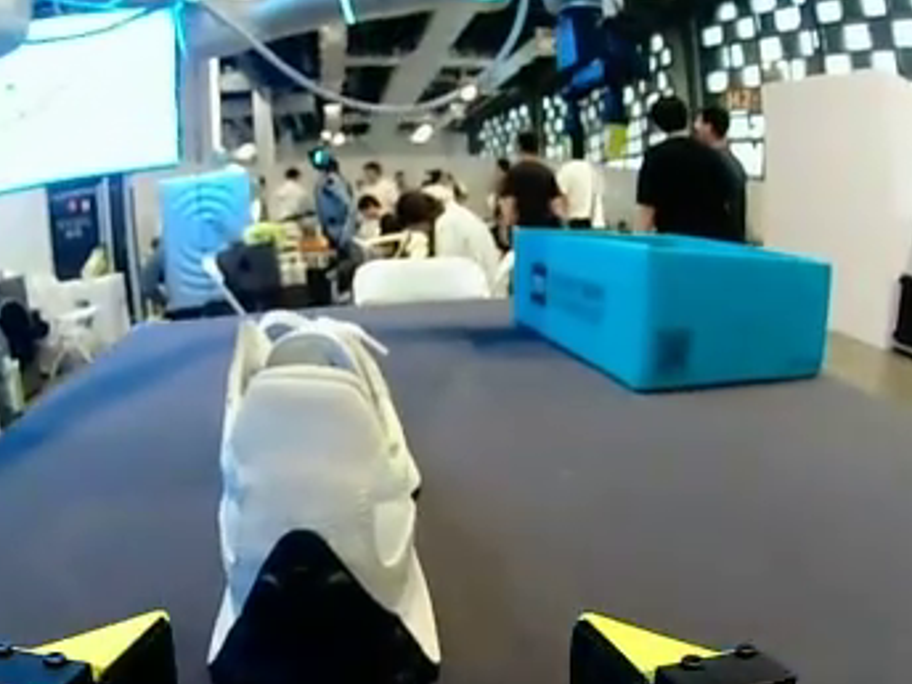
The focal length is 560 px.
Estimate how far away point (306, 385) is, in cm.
16.7
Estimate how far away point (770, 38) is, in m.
3.627
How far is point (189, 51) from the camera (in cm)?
62.1
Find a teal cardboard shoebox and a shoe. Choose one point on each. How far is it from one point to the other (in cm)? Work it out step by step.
Teal cardboard shoebox: at (661, 311), depth ≈ 47.2 cm
Shoe: at (324, 624), depth ≈ 17.2 cm
Gap in the image plane ≈ 33.3 cm
Depth gap = 47.2 − 17.2 = 30.0 cm
Total distance = √(gap in the image plane² + depth gap²) = √(33.3² + 30.0²) = 44.8 cm
